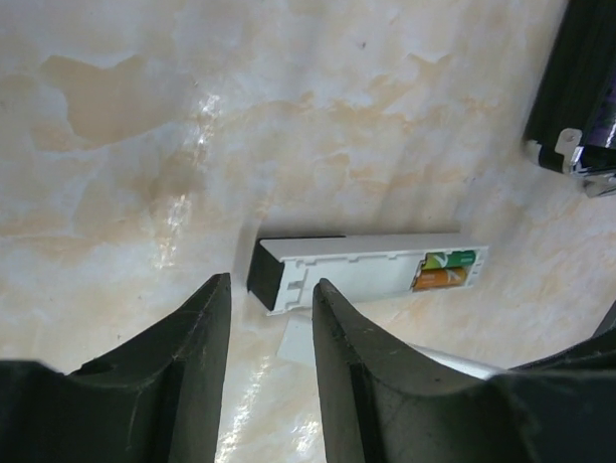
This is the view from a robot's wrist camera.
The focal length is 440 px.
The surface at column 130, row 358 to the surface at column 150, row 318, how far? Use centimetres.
11.6 cm.
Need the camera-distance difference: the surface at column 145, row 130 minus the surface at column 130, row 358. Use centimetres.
7.4 cm.
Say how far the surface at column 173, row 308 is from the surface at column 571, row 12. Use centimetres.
26.0 cm.
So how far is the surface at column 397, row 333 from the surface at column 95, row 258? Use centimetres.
20.6 cm.
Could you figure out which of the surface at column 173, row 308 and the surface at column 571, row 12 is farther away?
The surface at column 571, row 12.
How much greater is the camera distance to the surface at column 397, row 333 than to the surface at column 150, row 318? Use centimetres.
11.3 cm.
